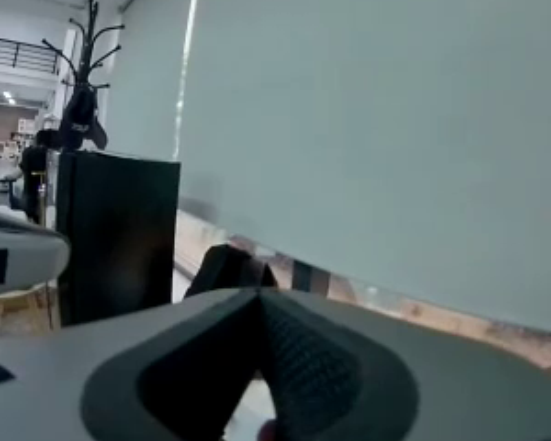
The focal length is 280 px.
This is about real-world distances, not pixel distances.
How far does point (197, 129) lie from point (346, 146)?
2.454ft

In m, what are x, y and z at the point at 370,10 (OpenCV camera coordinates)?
(0.267, -0.549, 0.585)

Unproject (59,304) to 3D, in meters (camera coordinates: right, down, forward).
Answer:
(-0.632, 0.284, 0.720)

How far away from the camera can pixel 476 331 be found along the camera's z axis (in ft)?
2.69

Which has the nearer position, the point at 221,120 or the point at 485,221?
the point at 485,221

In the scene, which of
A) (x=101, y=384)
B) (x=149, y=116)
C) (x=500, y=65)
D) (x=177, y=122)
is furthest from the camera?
(x=149, y=116)

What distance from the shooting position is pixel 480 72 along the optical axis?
45.8cm

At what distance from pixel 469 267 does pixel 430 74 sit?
1.424 ft

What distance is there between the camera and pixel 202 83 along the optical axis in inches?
44.35

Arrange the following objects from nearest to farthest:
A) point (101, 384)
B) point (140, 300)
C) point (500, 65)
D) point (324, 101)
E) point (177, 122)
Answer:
point (101, 384) → point (500, 65) → point (324, 101) → point (140, 300) → point (177, 122)

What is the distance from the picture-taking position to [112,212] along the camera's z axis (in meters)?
0.76

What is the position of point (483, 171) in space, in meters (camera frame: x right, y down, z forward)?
(0.432, -0.079, 0.497)

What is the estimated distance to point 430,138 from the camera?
1.834 ft

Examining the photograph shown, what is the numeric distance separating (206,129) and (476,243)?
1035 mm

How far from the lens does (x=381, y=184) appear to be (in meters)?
0.65

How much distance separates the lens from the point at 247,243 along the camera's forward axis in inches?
39.51

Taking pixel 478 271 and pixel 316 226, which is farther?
pixel 316 226

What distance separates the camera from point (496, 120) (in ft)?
1.51

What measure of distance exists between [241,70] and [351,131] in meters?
0.54

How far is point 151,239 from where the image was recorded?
0.89 metres

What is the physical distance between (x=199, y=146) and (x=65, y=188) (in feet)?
2.06

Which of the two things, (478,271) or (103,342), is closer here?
(103,342)

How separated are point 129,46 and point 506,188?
102.37 inches
